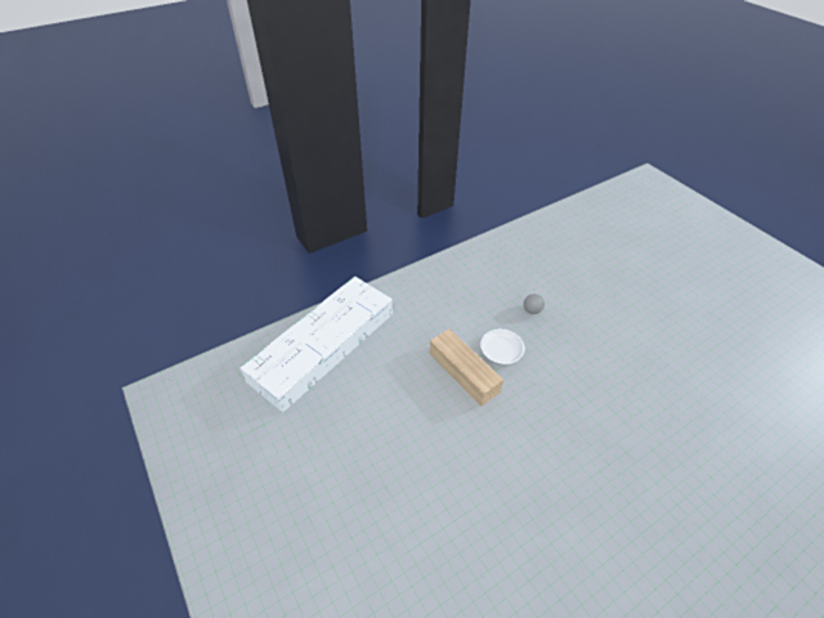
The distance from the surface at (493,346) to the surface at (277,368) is 289 mm.
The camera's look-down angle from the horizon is 48 deg.
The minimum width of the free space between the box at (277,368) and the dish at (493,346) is 135 mm.
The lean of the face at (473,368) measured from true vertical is 90 deg.
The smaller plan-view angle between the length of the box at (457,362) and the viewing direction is 38 deg.
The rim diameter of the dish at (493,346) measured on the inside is 55 mm.
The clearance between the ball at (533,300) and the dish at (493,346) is 45 mm.
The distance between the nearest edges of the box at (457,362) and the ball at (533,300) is 122 mm.
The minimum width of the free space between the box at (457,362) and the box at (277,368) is 86 mm.
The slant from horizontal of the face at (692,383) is 0 deg.
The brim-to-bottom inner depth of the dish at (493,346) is 7 mm.
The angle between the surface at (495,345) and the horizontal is 1 deg.
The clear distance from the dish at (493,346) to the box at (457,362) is 21 mm.
